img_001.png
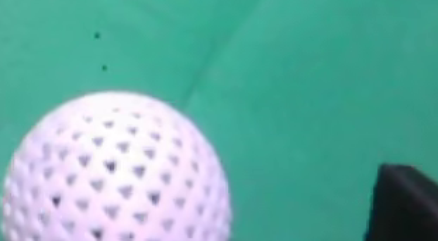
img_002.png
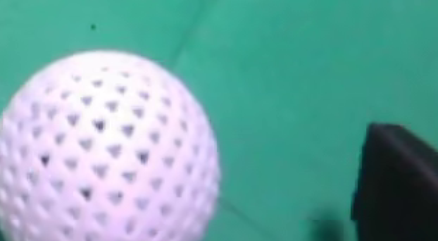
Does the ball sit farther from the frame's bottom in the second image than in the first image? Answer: yes
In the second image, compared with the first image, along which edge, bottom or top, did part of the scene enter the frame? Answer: bottom
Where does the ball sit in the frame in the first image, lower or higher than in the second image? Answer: lower
